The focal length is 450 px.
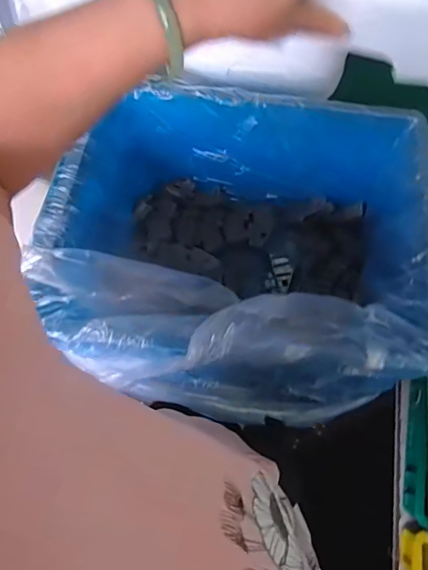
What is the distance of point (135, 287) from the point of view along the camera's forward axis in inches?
23.80

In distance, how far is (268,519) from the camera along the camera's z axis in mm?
286

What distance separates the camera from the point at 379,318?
1.890 feet

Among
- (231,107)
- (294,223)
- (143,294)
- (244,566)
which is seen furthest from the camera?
(294,223)

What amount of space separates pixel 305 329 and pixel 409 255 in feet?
0.62

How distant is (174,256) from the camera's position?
87.1 centimetres

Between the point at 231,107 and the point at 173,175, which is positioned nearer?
the point at 231,107

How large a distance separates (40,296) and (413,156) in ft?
1.83

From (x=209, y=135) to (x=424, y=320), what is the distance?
1.511ft

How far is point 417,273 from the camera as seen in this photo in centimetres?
58.0

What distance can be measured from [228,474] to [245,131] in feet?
1.90

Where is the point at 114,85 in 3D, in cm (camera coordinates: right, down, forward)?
(-6.7, -13.7, 30.1)

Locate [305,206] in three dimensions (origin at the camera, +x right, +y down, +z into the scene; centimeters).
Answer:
(18.9, -16.2, 89.3)

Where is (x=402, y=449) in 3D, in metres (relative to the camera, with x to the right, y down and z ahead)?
(0.349, 0.301, 0.823)

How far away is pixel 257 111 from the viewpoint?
683 millimetres

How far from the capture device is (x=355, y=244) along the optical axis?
88.5 centimetres

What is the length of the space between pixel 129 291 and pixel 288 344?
21.9 cm

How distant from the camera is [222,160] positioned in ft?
2.62

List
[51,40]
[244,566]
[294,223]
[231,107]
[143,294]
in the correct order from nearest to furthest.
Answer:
[244,566]
[51,40]
[143,294]
[231,107]
[294,223]

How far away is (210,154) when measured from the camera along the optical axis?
79.6 centimetres

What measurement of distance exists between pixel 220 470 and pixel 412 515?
2.071 ft

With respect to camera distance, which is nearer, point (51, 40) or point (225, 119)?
point (51, 40)
